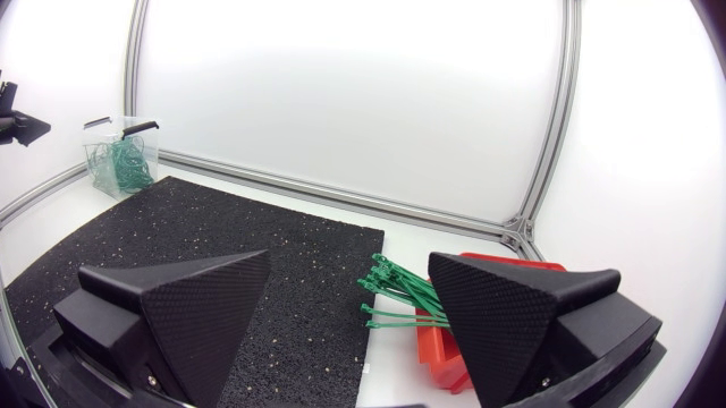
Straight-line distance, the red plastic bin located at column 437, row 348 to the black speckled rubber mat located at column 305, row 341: 154 mm.
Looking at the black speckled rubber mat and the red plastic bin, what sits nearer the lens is the red plastic bin.
